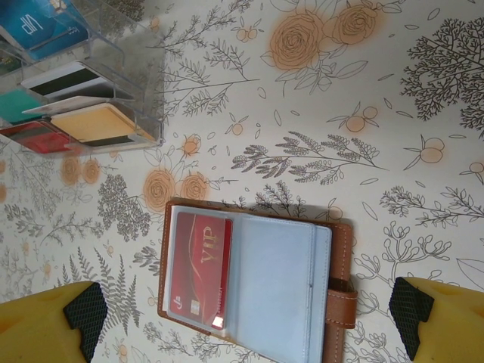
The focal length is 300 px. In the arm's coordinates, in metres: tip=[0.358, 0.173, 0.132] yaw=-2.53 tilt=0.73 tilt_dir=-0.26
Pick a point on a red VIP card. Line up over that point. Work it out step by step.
Red VIP card: at (202, 236)
Spot straight below the gripper: (329, 251)
Error right in the picture ≈ -0.101 m
Error up in the picture ≈ 0.006 m
Picture right, in the arm's axes = (cos(yaw), sin(yaw)) = (cos(-2.53), sin(-2.53)) = (-0.819, -0.574)
Picture up, in the arm's axes = (-sin(yaw), cos(yaw)) = (0.574, -0.819)
Move = error right × picture right + error up × picture up = -0.101 × (-0.819, -0.574) + 0.006 × (0.574, -0.819) = (0.086, 0.053) m
Target = tip + move = (0.358, 0.173) + (0.086, 0.053) = (0.444, 0.226) m
Length of the move = √(0.086² + 0.053²) = 0.101 m
Already lined up (within 0.02 m)? 0.101 ≥ 0.02, so no
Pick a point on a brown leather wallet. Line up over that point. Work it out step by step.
Brown leather wallet: at (342, 299)
Spot straight below the gripper: (329, 251)
Error right in the picture ≈ 0.007 m
Error up in the picture ≈ -0.028 m
Picture right, in the arm's axes = (cos(yaw), sin(yaw)) = (cos(-2.53), sin(-2.53)) = (-0.819, -0.574)
Picture up, in the arm's axes = (-sin(yaw), cos(yaw)) = (0.574, -0.819)
Move = error right × picture right + error up × picture up = 0.007 × (-0.819, -0.574) + (-0.028) × (0.574, -0.819) = (-0.022, 0.019) m
Target = tip + move = (0.358, 0.173) + (-0.022, 0.019) = (0.336, 0.192) m
Length of the move = √((-0.022)² + 0.019²) = 0.029 m
Already lined up (within 0.02 m)? 0.029 ≥ 0.02, so no
